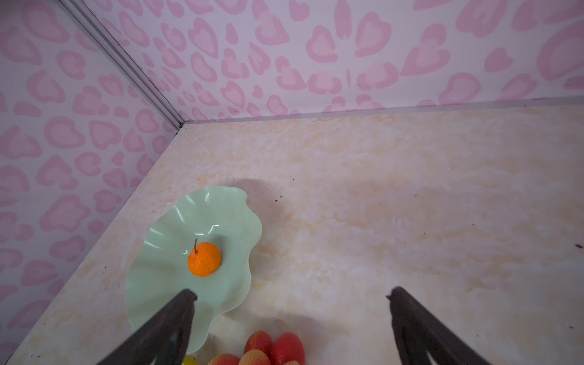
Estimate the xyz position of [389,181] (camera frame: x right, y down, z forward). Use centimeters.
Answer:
(16.0, -0.2, 33.0)

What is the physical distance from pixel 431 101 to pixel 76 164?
84.0 centimetres

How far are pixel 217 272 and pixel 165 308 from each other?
0.289 meters

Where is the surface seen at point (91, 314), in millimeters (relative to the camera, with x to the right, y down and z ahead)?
(-378, 234, 388)

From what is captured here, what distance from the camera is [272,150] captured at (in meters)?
0.464

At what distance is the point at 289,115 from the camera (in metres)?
0.540

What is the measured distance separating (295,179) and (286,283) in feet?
0.569

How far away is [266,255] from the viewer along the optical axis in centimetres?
33.1

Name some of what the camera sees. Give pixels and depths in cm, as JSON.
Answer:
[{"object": "bowl", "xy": [158, 268], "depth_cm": 34.6}]

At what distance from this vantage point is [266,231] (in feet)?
1.163

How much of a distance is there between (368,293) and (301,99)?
405mm

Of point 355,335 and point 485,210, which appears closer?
point 355,335

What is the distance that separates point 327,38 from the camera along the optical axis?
1.221 ft

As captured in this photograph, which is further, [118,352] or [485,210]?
[485,210]

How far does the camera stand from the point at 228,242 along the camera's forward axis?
364 mm

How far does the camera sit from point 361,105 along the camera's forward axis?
1.498ft

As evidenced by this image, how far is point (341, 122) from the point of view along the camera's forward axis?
0.438m

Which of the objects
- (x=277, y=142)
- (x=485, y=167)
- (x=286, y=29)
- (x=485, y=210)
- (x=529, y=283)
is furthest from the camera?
(x=277, y=142)
